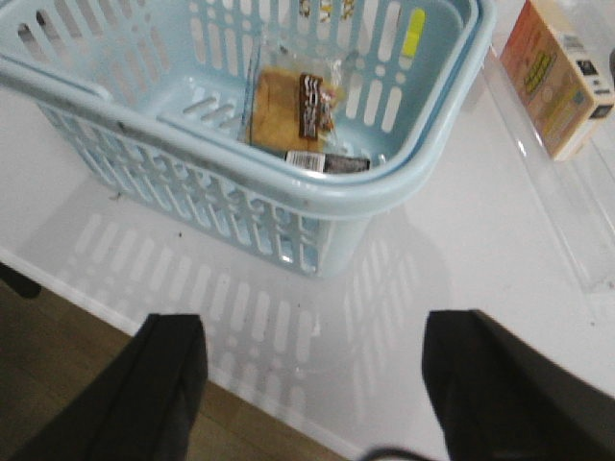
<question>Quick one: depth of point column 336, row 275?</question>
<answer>I'd estimate 40.3 centimetres.</answer>
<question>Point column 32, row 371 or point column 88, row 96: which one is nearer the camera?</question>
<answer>point column 88, row 96</answer>
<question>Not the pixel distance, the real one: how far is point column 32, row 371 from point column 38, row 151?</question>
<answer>I'd say 82.4 centimetres.</answer>
